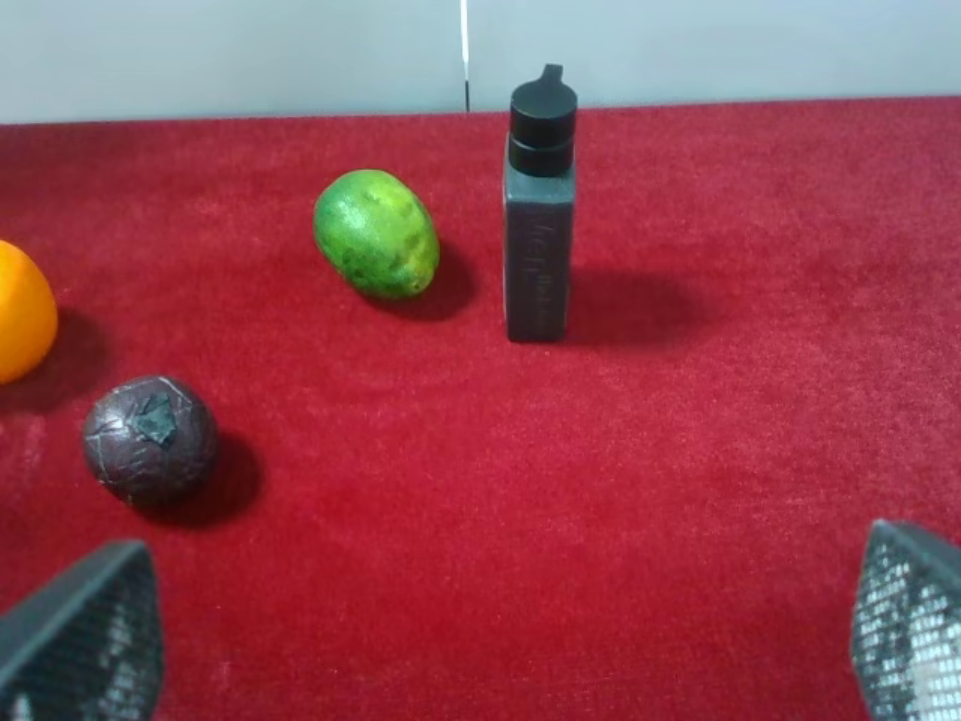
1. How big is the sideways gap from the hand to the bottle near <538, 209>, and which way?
That's 34 millimetres to the right.
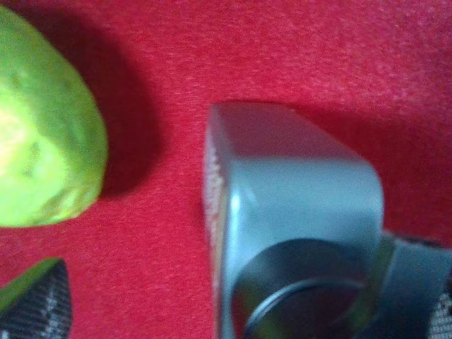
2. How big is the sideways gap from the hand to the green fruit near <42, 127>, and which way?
That's 57 millimetres to the left.
